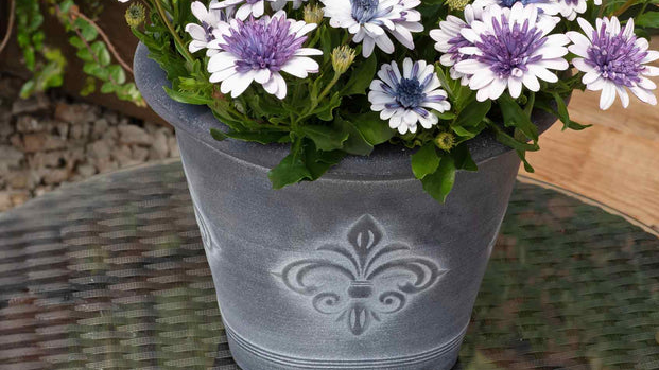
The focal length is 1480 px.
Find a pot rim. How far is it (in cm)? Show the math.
Position in the image: (274, 154)
Edge pixels: (146, 103), (551, 125)
Apparent span = √((551 − 146)² + (125 − 103)²) = 406 px
True span ≈ 21.0 cm
Depth = focal length × true span ÷ apparent span = 1480 × 21.0 ÷ 406 = 76.6 cm
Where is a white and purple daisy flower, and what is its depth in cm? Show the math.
Position in the image: (510, 51)
Edge pixels: (455, 68), (566, 36)
Apparent span = √((566 − 455)² + (68 − 36)²) = 116 px
True span ≈ 5.4 cm
Depth = focal length × true span ÷ apparent span = 1480 × 5.4 ÷ 116 = 68.9 cm
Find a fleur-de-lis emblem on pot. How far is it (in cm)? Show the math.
Position in the image: (361, 277)
Edge pixels: (282, 281), (441, 270)
Apparent span = √((441 − 282)² + (281 − 270)²) = 159 px
True span ≈ 8.8 cm
Depth = focal length × true span ÷ apparent span = 1480 × 8.8 ÷ 159 = 81.9 cm
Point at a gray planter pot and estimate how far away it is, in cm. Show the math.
Position in the image: (335, 256)
Edge pixels: (138, 84), (469, 313)
Apparent span = √((469 − 138)² + (313 − 84)²) = 402 px
True span ≈ 22.2 cm
Depth = focal length × true span ÷ apparent span = 1480 × 22.2 ÷ 402 = 81.7 cm
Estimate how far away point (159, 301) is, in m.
0.913
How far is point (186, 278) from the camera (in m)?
0.938
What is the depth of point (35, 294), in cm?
91.1
